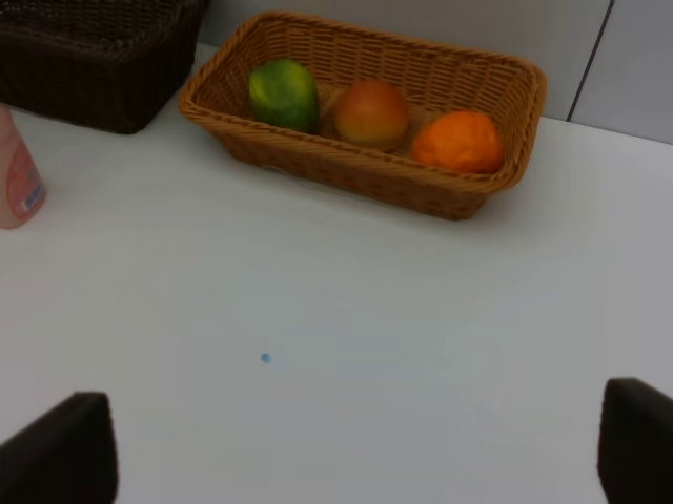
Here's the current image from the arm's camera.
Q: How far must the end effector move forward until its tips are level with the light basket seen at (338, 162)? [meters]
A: Roughly 0.386m.
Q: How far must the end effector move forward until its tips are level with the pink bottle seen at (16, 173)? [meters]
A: Roughly 0.372m.
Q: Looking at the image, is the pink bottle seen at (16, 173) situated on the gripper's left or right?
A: Left, no doubt.
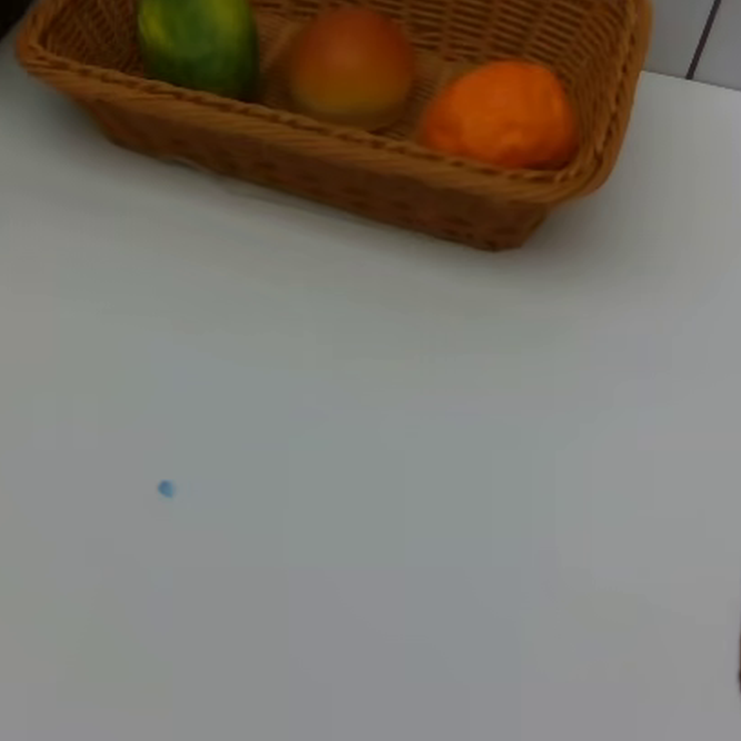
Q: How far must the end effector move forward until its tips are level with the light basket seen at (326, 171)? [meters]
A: Roughly 0.402m.
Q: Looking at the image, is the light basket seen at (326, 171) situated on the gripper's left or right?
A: Right, no doubt.
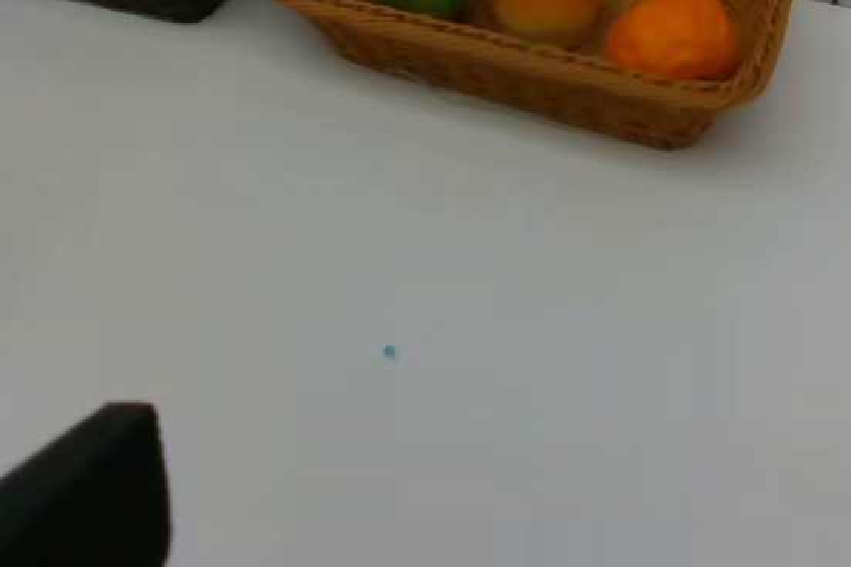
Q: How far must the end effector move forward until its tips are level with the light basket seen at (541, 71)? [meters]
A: Roughly 0.378m.
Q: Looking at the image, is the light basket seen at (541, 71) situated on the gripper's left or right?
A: Right, no doubt.
